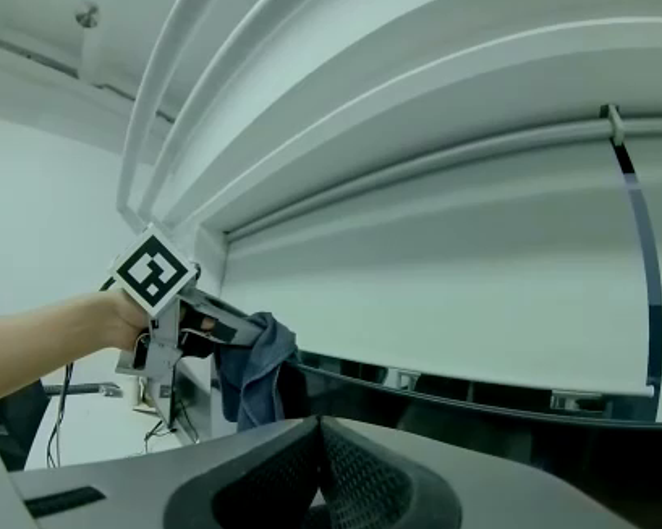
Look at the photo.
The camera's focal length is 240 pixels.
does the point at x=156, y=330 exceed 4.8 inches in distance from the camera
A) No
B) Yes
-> B
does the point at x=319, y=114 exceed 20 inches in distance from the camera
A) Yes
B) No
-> A
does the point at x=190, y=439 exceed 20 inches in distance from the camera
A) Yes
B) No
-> A
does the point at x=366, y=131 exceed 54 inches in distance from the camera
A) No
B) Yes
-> A
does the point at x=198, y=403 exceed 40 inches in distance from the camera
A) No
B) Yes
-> A
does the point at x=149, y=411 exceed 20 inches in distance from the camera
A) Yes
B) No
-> A
